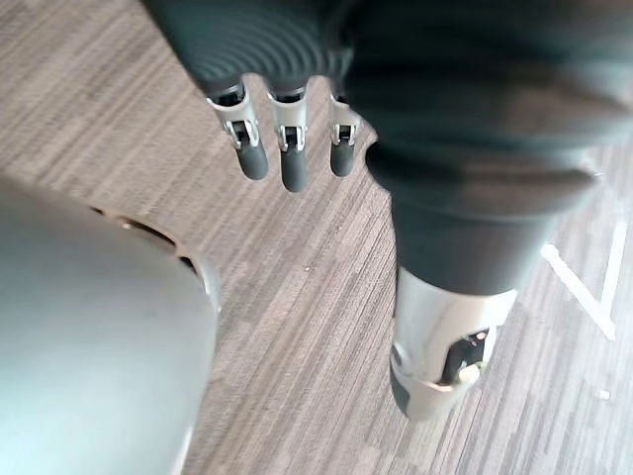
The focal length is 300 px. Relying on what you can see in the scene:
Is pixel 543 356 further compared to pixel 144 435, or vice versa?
pixel 543 356

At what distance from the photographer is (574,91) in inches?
2.01

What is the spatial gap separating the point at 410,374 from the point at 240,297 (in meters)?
0.54

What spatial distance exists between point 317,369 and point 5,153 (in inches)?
26.07

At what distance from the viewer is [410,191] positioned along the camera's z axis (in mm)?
61

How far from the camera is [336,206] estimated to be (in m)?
0.72

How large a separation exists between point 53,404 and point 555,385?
1.49m

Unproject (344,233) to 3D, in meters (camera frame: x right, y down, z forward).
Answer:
(0.049, -0.029, 0.730)

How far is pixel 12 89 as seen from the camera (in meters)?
0.45

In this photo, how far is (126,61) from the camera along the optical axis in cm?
53.2

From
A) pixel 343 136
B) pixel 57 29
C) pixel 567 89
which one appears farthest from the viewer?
pixel 57 29

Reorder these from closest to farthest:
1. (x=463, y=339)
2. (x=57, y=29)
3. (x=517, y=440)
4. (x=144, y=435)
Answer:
(x=463, y=339) < (x=144, y=435) < (x=57, y=29) < (x=517, y=440)

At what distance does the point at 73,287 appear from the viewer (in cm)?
10.6

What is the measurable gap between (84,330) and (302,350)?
0.59m

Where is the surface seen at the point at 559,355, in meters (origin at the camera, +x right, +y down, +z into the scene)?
(0.907, 0.429, 1.155)

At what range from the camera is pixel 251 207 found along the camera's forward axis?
0.62m

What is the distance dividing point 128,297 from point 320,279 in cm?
57.2

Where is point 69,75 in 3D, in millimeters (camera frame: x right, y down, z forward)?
(-419, -277, 490)

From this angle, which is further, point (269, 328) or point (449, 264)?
point (269, 328)

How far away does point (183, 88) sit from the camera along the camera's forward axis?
57.6cm

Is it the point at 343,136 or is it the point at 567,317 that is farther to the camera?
the point at 567,317

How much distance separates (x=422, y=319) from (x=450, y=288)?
0.01 metres

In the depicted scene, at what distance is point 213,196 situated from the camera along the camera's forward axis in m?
0.59
